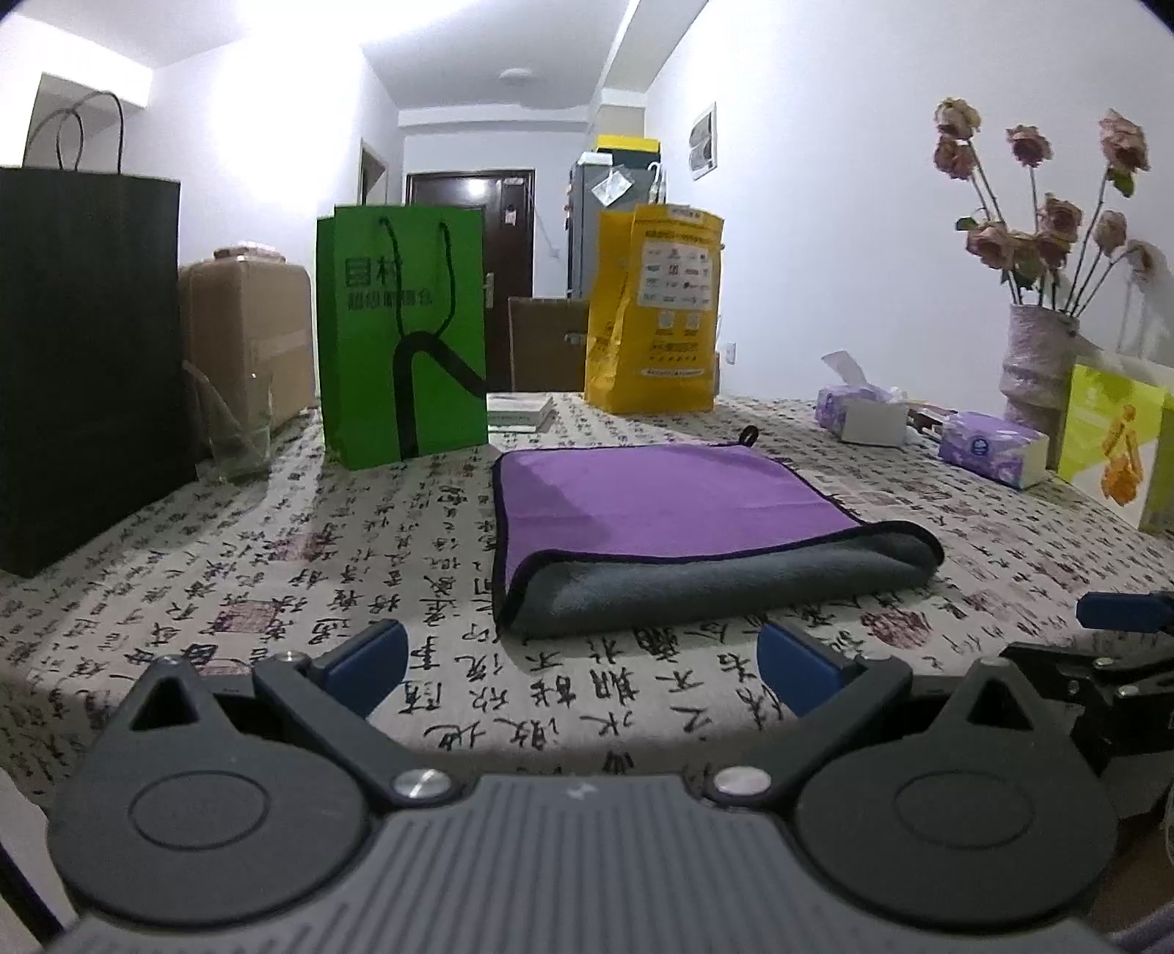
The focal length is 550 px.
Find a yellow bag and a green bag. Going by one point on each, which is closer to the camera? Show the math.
Yellow bag: pixel (652, 309), depth ≈ 73.7 cm
Green bag: pixel (403, 330), depth ≈ 52.7 cm
Depths: 52.7 < 73.7
Closer: green bag
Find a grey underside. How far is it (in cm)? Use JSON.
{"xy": [695, 585], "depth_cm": 29.3}
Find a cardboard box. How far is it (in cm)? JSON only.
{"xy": [249, 338], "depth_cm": 52.6}
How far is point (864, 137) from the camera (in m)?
1.082
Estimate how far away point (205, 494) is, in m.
0.445
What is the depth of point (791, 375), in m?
1.695
